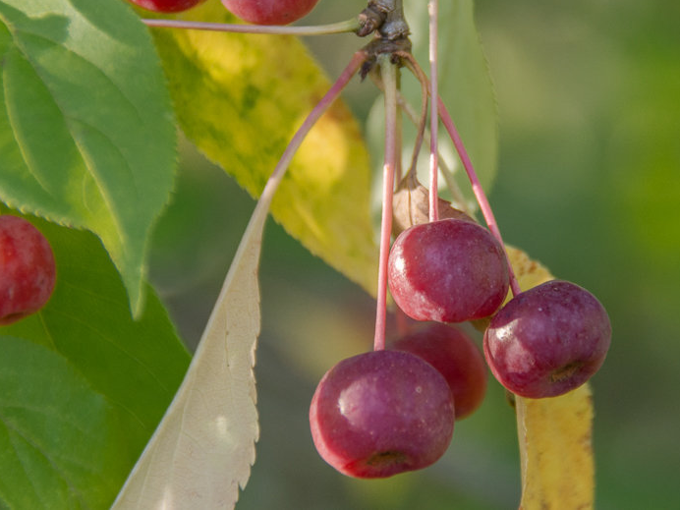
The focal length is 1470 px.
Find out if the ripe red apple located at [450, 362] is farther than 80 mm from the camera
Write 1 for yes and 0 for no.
1
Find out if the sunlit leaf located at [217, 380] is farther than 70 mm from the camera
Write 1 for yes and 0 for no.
1
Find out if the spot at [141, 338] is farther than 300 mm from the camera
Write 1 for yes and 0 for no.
0
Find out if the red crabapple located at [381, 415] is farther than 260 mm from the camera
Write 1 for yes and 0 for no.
0
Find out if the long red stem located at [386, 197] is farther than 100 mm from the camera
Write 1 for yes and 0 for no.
1
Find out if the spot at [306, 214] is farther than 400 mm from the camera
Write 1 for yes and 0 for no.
0
